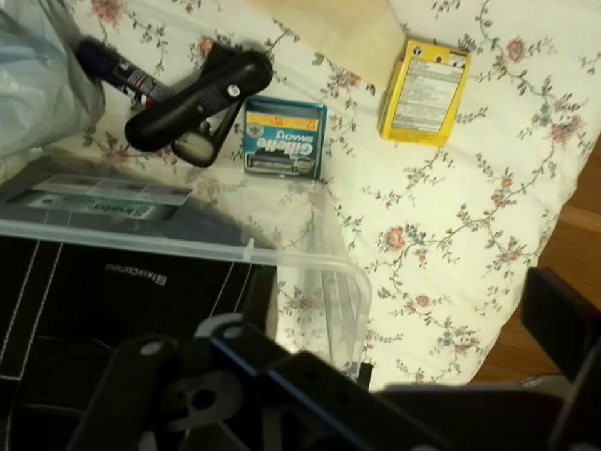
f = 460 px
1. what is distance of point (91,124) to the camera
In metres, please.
0.563 metres
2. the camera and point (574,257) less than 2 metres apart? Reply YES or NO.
YES
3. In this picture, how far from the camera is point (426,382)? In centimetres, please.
74.9 centimetres
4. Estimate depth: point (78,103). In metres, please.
0.501 metres
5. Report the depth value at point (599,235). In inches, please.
59.3 inches
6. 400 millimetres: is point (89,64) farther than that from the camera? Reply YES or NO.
YES
